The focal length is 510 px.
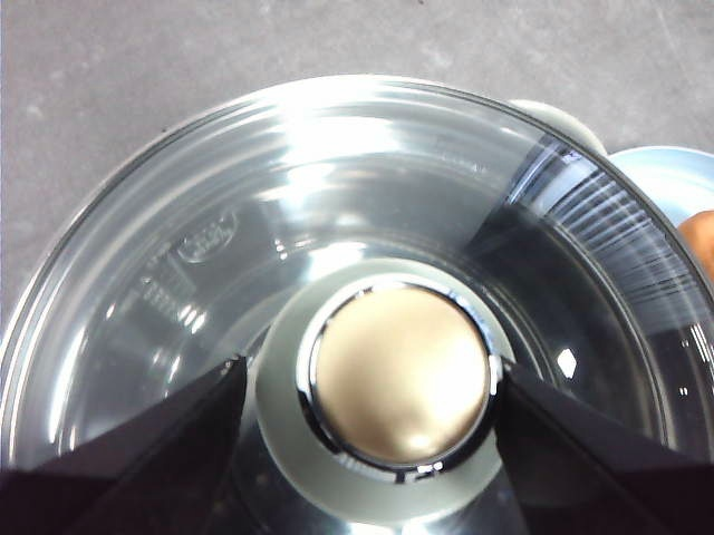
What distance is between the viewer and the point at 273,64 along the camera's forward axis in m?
0.382

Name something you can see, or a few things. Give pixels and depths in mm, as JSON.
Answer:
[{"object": "pale-green knob", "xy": [394, 379], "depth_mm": 106}]

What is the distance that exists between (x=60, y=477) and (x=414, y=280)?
0.241 ft

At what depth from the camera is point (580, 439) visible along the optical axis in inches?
3.41

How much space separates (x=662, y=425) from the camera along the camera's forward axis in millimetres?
188

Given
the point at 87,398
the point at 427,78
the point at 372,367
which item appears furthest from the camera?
the point at 427,78

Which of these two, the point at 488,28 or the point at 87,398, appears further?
the point at 488,28

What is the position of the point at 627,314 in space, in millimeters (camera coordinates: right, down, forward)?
(100, 18, 195)

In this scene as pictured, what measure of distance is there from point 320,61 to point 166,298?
262 mm

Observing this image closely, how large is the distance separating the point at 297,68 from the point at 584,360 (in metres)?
0.293

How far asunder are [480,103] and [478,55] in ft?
0.764

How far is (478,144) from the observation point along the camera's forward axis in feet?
0.658

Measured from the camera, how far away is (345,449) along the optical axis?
10.5 cm

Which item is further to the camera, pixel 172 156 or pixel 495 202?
pixel 495 202

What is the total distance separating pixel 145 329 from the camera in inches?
7.36

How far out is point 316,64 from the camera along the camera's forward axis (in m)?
0.385

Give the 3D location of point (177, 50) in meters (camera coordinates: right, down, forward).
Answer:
(-0.140, -0.162, 0.380)

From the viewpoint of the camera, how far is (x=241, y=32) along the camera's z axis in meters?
0.390
